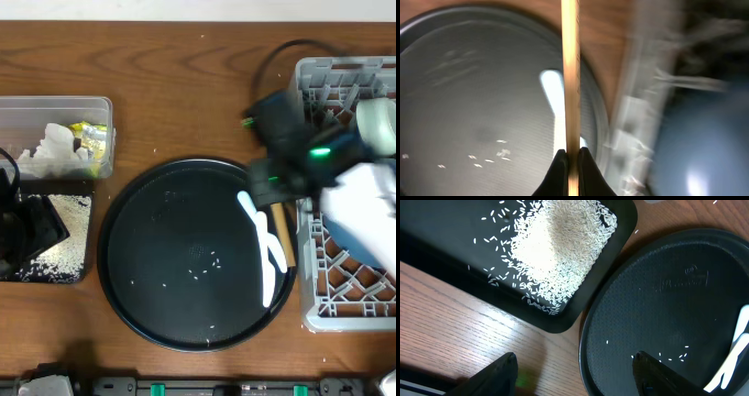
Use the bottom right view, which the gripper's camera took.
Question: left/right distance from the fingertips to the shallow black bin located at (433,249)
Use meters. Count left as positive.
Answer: +0.172

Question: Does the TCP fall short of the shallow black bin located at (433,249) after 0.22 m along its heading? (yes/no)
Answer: No.

